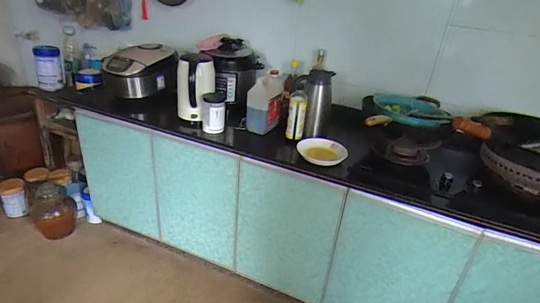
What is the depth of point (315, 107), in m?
1.285
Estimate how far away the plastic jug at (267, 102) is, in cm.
136.6
